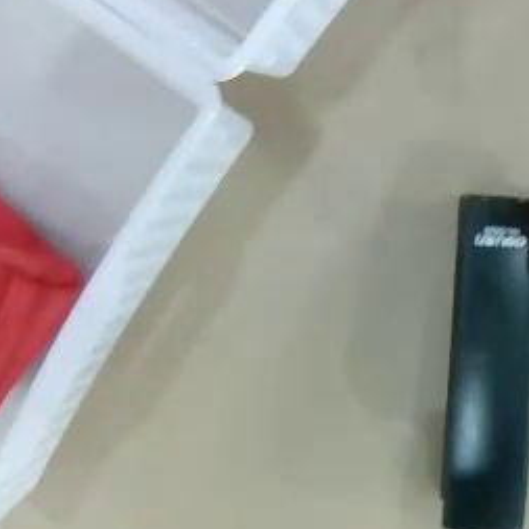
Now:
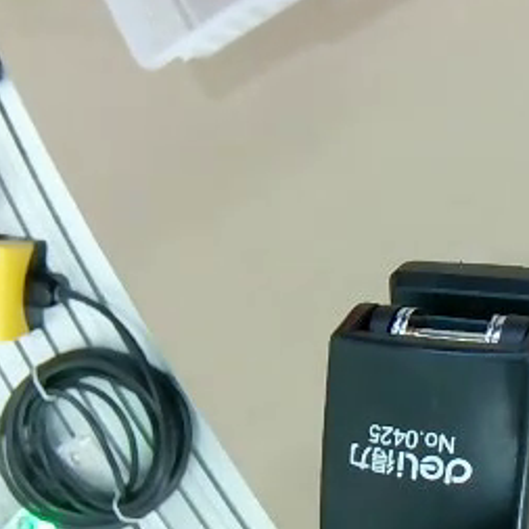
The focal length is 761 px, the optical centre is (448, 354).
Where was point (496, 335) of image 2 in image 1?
moved
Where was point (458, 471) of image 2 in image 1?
moved
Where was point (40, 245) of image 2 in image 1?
out of view
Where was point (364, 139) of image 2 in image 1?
[227, 522]
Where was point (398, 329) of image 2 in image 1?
moved
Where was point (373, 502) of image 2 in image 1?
moved
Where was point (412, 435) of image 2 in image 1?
moved
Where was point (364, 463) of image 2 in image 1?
moved
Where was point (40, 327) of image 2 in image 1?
out of view
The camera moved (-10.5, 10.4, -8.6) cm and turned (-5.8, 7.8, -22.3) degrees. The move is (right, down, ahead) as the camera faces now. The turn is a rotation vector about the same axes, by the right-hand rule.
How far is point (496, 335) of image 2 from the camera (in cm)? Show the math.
In image 1: it moved, so can't triangulate
Depth by eye ≈ 8.9 cm
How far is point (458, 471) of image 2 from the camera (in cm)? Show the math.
In image 1: it moved, so can't triangulate
Depth by eye ≈ 8.7 cm
